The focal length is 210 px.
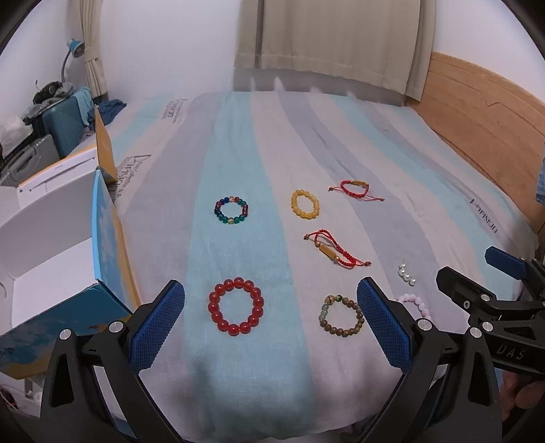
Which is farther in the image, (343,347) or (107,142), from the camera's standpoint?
(107,142)

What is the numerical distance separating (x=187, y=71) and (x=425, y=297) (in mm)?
1379

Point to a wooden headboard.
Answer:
[480, 111]

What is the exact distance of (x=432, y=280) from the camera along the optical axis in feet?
0.925

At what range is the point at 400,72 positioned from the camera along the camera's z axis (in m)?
0.935

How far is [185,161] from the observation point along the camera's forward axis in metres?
0.505

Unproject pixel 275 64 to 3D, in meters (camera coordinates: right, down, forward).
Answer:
(0.019, -0.831, 0.904)

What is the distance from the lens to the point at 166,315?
8.4 cm

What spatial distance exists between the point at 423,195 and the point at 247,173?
46.4 cm

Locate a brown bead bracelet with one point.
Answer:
[342,315]

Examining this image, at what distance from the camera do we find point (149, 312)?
0.240 ft

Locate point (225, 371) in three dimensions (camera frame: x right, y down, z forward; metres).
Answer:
(-0.051, 0.163, 0.186)

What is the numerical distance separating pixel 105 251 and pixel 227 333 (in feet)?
0.538

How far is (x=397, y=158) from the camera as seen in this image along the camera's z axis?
2.074 ft

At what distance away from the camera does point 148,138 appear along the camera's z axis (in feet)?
2.102

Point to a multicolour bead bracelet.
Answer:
(231, 210)

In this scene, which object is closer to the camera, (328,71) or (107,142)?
(107,142)

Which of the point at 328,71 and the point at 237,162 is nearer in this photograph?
the point at 237,162

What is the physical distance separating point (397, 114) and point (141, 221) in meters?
1.407

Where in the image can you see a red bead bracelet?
(236,311)

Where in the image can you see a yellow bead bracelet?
[305, 204]

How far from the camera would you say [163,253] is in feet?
0.951

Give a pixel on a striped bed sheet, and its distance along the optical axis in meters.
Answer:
[238, 135], 0.648 meters
